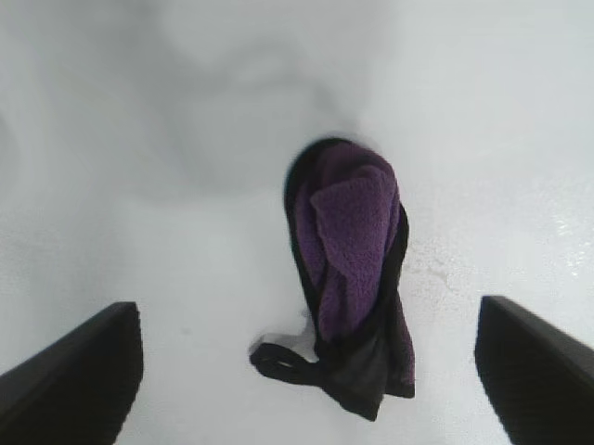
**Pick the farther one: the spot at (568, 163) or the spot at (39, 256).**
the spot at (39, 256)

**Figure out whether the spot at (373, 261) or the spot at (96, 368) is nearer the camera.**
the spot at (96, 368)

**From this vantage point, how far off is the spot at (51, 250)? No need to be exact.**
27 centimeters

**From where this photo was taken, how far away is the spot at (250, 312)? No need to be exact.**
26 centimeters

